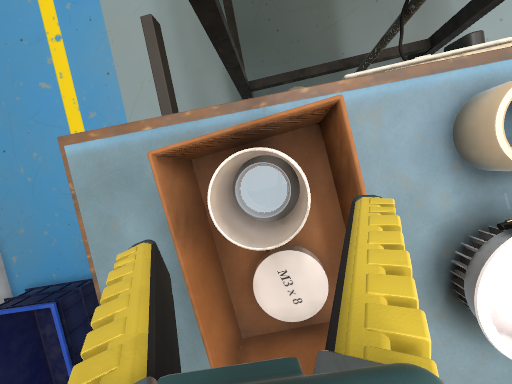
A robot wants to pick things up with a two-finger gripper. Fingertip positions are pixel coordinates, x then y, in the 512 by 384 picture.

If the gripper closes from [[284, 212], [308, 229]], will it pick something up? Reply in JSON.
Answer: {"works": true}

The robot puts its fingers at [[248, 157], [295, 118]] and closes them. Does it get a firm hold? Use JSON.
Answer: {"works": false, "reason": "finger_hits_object"}

